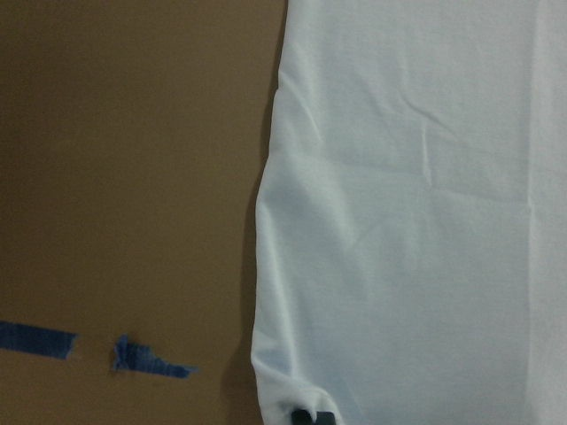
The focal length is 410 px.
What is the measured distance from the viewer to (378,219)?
0.20 m

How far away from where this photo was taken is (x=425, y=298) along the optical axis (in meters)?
0.20

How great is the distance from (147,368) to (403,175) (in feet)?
0.47

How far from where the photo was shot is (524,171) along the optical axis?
8.47 inches

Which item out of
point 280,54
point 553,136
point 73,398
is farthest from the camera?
point 553,136

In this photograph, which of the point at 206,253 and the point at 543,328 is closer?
the point at 206,253

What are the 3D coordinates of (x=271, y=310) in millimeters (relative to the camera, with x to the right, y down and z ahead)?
(-5, 42, 180)

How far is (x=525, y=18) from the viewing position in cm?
22.8

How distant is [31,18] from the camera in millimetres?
176

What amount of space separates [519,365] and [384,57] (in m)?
0.17

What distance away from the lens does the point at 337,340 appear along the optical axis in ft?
0.60

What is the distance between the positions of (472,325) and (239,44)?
0.17 meters

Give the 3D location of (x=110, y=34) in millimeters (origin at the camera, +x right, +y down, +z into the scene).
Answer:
(-77, -80, 182)

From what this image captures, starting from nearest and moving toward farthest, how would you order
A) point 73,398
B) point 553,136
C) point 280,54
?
1. point 73,398
2. point 280,54
3. point 553,136

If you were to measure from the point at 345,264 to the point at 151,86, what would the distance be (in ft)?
0.39

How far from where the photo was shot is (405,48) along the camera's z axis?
0.693ft

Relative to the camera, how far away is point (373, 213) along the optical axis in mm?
196

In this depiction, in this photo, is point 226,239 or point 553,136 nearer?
point 226,239

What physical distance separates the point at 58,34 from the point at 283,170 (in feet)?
0.37

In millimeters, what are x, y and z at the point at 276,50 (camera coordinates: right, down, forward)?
(-3, -79, 197)

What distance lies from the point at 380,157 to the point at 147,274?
0.12 metres

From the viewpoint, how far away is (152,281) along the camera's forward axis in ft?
0.56

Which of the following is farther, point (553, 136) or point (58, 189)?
point (553, 136)
